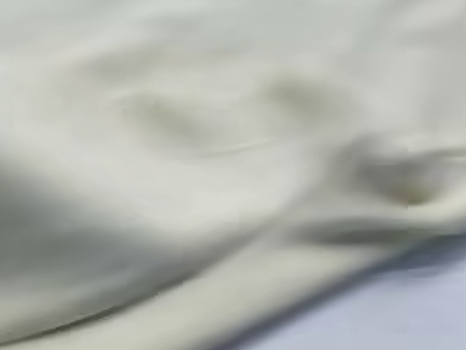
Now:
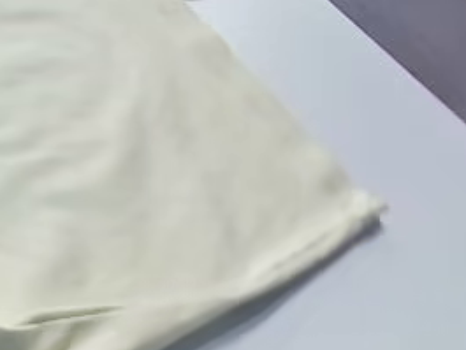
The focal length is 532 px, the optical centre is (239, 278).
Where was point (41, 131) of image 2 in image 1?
out of view
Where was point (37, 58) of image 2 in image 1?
out of view
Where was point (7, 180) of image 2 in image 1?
[376, 7]
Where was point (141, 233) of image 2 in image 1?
out of view
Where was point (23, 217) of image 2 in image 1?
[392, 45]
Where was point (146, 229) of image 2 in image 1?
out of view
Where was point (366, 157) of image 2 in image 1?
out of view
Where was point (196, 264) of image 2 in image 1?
out of view
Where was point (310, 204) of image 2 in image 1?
out of view
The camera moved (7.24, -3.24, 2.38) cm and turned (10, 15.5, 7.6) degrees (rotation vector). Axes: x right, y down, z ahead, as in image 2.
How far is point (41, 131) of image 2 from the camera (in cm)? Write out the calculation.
Match in image 1: out of view, so can't triangulate
Depth by eye ≈ 23.2 cm
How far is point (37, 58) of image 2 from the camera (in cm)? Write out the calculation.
Match in image 1: out of view, so can't triangulate
Depth by eye ≈ 25.5 cm
